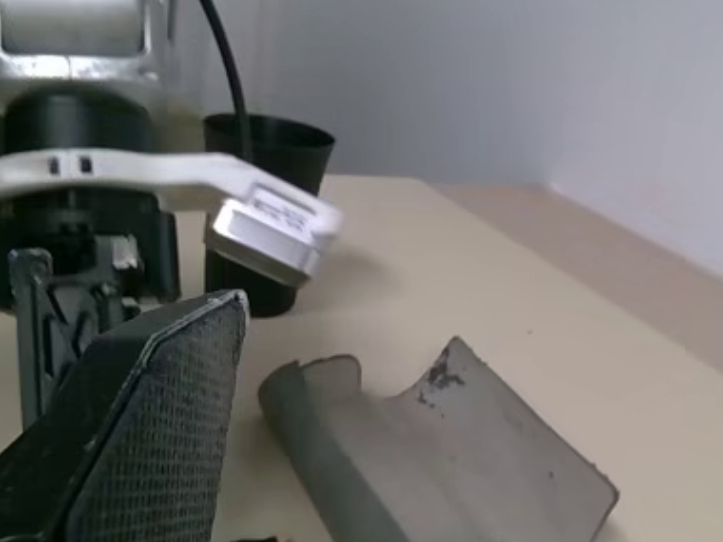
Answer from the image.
Query: Camera-to-pixel <318, 434> range?
Result: about 32.9 cm
Query: Tell me the distance from the viewpoint to pixel <8, 288>.
Result: about 24.3 cm
Query: Which is further off, pixel <297, 421> or pixel <638, 320>?
Result: pixel <638, 320>
Query: Say whether pixel <115, 88> is located less than 12 cm from the camera that shot this. Return a boolean.
Result: false
Query: Which of pixel <581, 212> and pixel <156, 10> is at the front, depth-wise?
Result: pixel <156, 10>
